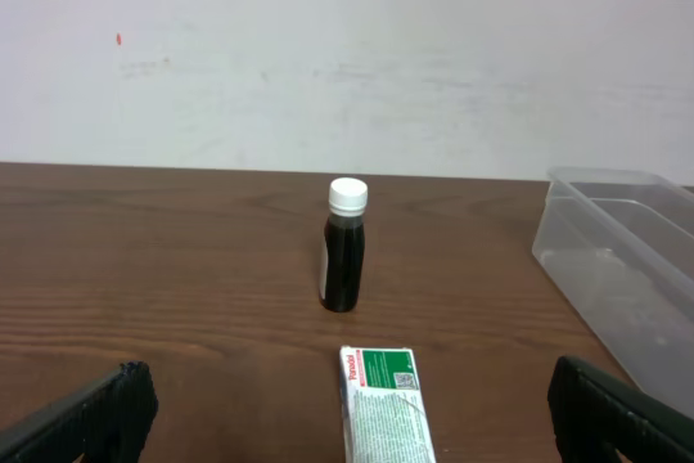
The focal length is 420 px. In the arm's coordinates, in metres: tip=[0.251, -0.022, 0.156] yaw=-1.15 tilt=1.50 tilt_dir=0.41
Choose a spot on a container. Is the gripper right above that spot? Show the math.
Container: at (643, 250)
Spot straight below the gripper: below the picture
Error right in the picture ≈ 0.233 m
Error up in the picture ≈ 0.194 m
Picture right, in the arm's axes = (cos(yaw), sin(yaw)) = (cos(-1.15), sin(-1.15)) = (0.408, -0.913)
Picture up, in the arm's axes = (-sin(yaw), cos(yaw)) = (0.913, 0.408)
Move = error right · picture right + error up · picture up = 0.233 · (0.408, -0.913) + 0.194 · (0.913, 0.408) = (0.272, -0.134) m
Goal = tip + move = (0.251, -0.022) + (0.272, -0.134) = (0.523, -0.156) m
Length of the move = √(0.272² + (-0.134)²) = 0.303 m
Lined up (within 0.02 m)? 0.303 ≥ 0.02, so no
